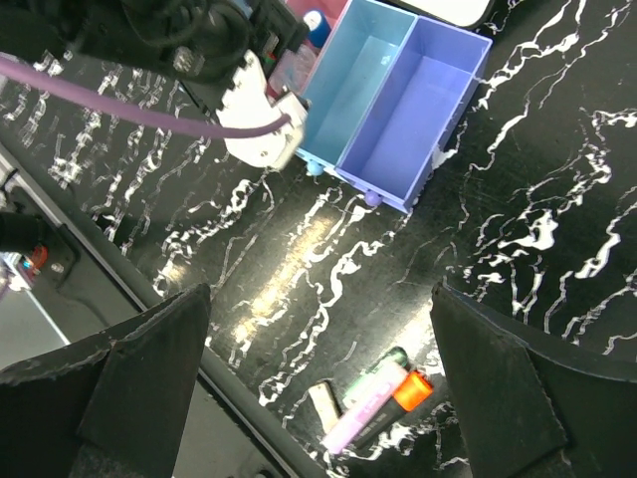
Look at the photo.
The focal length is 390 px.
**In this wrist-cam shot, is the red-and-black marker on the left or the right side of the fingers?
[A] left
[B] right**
B

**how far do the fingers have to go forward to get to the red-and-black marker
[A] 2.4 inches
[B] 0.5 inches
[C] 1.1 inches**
A

